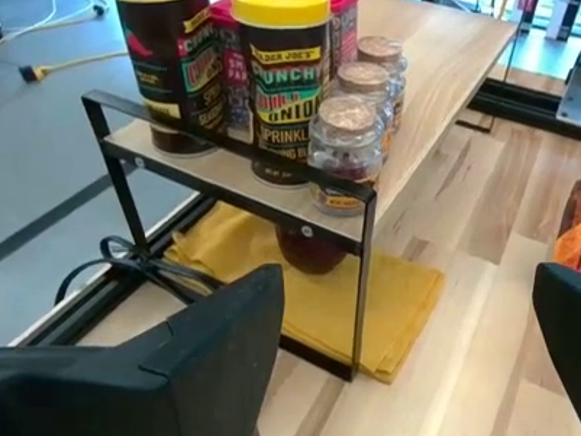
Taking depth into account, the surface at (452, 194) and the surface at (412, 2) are 23.6 centimetres apart.
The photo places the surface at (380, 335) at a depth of 37.0 centimetres.
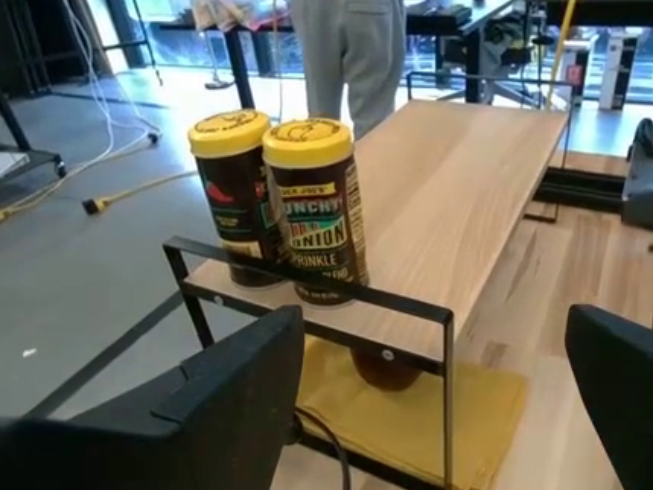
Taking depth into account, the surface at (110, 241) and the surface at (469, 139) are 207.7 centimetres apart.
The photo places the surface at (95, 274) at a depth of 207.0 centimetres.
